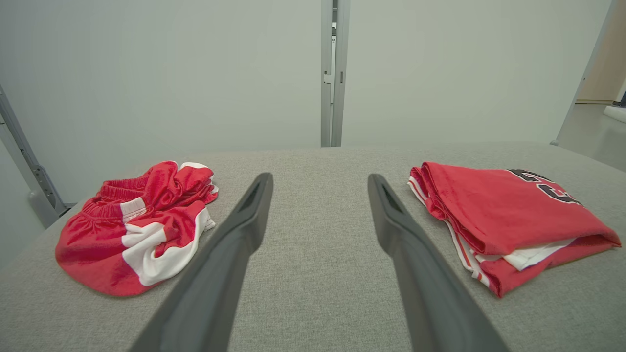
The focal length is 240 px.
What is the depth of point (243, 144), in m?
0.843
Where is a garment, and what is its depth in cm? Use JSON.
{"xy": [127, 246], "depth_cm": 23.2}
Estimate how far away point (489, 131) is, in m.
0.915
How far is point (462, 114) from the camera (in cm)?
87.2
